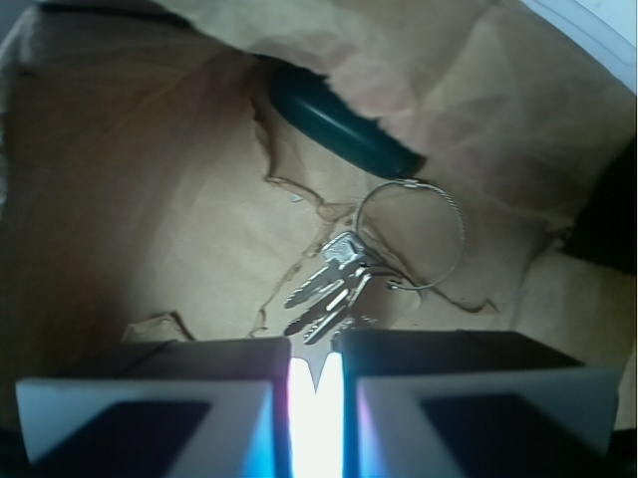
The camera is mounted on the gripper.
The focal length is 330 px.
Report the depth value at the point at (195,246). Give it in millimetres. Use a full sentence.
The z-distance from the camera to the point at (195,246) is 176 mm.
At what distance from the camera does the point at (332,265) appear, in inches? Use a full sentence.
The point at (332,265) appears at a camera distance of 6.4 in.
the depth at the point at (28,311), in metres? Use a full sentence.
Along the camera's viewing axis, the point at (28,311) is 0.148 m out.
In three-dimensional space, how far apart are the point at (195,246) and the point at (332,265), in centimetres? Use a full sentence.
The point at (195,246) and the point at (332,265) sit about 7.4 cm from each other.
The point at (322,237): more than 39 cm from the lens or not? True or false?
False
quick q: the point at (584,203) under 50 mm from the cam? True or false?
False
